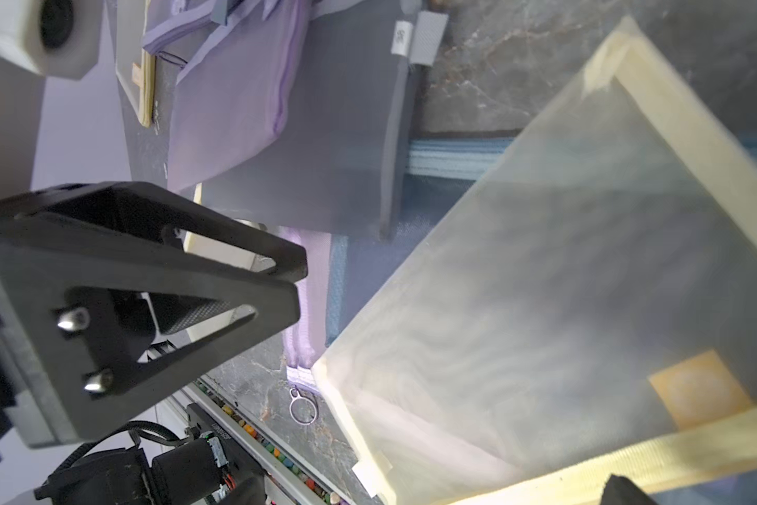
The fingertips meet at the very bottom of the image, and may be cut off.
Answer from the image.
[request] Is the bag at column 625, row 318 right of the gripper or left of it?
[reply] right
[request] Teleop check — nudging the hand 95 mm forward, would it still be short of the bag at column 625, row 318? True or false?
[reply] false
